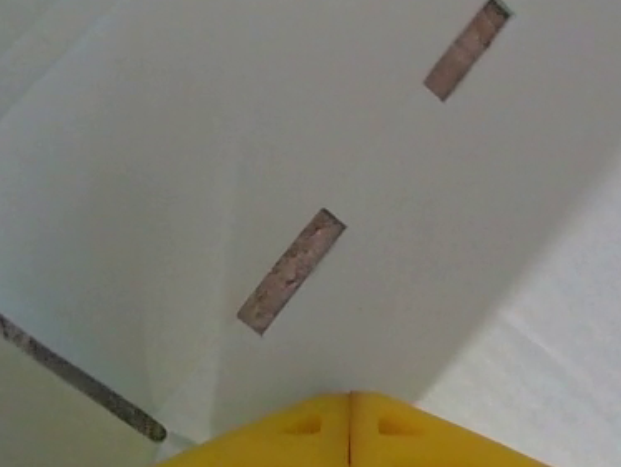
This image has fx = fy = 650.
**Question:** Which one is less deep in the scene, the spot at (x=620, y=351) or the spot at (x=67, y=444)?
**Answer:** The spot at (x=67, y=444).

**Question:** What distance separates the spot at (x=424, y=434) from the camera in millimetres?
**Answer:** Approx. 78 millimeters.

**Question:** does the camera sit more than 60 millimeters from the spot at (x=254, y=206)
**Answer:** Yes.

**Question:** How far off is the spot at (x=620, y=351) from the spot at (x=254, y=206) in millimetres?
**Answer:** Approx. 68 millimeters.

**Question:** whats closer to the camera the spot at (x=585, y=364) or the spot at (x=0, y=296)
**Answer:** The spot at (x=0, y=296).

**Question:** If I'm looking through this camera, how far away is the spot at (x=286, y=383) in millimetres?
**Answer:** Approx. 97 millimeters.

